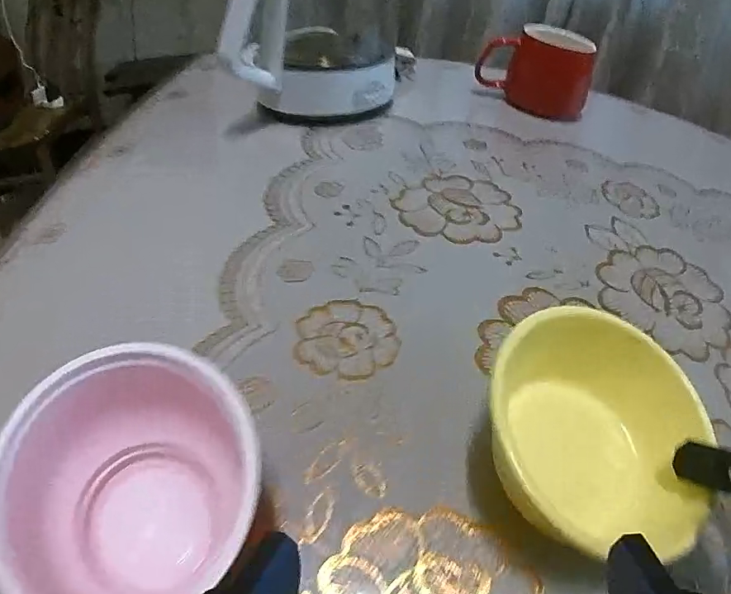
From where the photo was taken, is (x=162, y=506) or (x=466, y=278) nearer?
(x=162, y=506)

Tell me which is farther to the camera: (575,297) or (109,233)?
(109,233)

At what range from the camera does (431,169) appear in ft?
1.290

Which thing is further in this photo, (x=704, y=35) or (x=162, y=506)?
(x=704, y=35)

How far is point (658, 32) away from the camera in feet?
4.221

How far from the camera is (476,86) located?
21.32 inches

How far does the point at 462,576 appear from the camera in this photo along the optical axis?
178 mm

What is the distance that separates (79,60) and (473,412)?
6.951 ft

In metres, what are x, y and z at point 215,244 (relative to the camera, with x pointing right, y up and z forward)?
(-0.098, 0.036, 0.321)

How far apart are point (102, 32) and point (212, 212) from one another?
1930 mm

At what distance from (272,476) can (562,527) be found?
12.4 cm

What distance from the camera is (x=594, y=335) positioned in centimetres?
22.3

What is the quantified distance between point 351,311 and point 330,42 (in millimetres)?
270

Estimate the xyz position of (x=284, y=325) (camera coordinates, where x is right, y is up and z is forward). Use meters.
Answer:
(-0.044, -0.014, 0.273)

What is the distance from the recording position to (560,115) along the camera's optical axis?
1.601 feet

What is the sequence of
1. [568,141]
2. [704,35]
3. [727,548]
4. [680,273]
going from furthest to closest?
1. [704,35]
2. [568,141]
3. [680,273]
4. [727,548]

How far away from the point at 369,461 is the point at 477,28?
1594 millimetres

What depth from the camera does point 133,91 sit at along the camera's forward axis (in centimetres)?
151.9

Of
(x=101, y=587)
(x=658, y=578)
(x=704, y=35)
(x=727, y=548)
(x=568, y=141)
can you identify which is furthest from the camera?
(x=704, y=35)

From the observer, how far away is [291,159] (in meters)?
0.398

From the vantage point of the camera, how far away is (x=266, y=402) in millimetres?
237

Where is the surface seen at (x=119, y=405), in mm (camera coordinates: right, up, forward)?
(-107, -40, 196)

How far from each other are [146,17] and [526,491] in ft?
6.840
